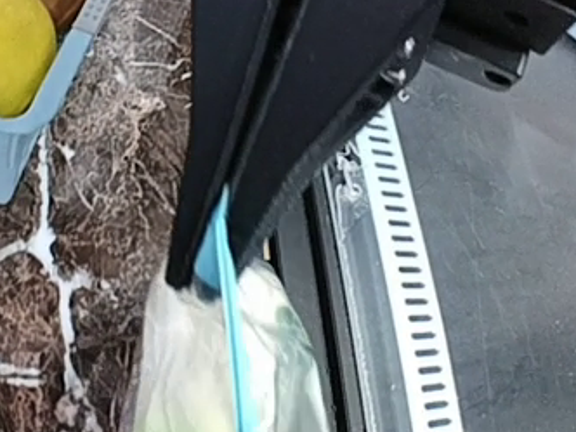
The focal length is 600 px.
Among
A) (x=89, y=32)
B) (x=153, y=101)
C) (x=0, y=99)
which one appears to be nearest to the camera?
(x=0, y=99)

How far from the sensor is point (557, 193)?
48.7 cm

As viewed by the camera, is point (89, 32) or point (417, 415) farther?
point (417, 415)

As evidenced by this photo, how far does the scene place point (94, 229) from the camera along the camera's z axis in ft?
0.971

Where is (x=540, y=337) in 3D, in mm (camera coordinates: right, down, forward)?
(181, 89, 398)

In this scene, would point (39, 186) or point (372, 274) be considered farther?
point (372, 274)

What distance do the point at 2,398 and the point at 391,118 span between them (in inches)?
12.63

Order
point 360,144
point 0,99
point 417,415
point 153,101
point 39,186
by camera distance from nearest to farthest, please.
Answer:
point 0,99 → point 39,186 → point 417,415 → point 153,101 → point 360,144

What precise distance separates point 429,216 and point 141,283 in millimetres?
205

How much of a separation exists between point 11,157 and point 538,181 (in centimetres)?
41.7

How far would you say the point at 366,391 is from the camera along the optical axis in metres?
0.319

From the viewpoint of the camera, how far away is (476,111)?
1.595 feet

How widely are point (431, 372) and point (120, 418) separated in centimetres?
18.3

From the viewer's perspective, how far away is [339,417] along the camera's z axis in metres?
0.309

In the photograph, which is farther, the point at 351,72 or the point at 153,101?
the point at 153,101

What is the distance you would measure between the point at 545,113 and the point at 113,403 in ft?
1.545

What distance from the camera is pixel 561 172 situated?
507mm

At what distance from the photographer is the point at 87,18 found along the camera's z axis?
250 millimetres

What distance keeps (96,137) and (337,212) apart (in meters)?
0.152

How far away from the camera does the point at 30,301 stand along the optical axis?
264mm

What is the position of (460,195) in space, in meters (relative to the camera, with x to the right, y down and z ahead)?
(0.128, -0.014, 0.428)

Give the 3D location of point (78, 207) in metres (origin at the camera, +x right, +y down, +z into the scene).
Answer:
(-0.109, -0.003, 0.298)

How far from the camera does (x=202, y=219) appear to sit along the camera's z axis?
0.357ft
